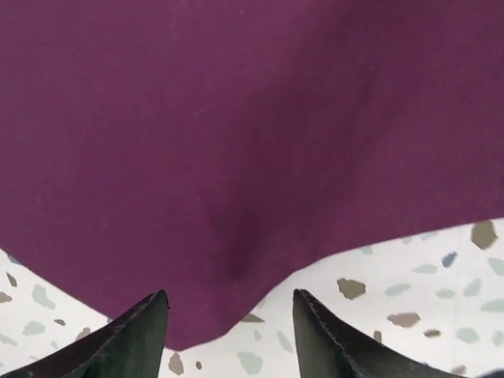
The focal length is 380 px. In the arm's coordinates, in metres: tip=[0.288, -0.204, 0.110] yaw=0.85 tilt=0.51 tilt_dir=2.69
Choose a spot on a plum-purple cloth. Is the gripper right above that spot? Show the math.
Plum-purple cloth: pixel (117, 169)
Where the gripper would land: (259, 220)
Offset right in the picture ≈ -0.071 m
Offset up in the picture ≈ 0.038 m
Picture right, in the arm's axes = (cos(yaw), sin(yaw)) = (cos(0.85), sin(0.85)) = (0.660, 0.751)
Picture up, in the arm's axes = (-sin(yaw), cos(yaw)) = (-0.751, 0.660)
Move = offset right × picture right + offset up × picture up = -0.071 × (0.660, 0.751) + 0.038 × (-0.751, 0.660) = (-0.075, -0.028) m
Goal = tip + move = (0.288, -0.204) + (-0.075, -0.028) = (0.213, -0.232) m
Length of the move = √((-0.075)² + (-0.028)²) = 0.080 m
Lined up (within 0.02 m)? 0.080 ≥ 0.02, so no
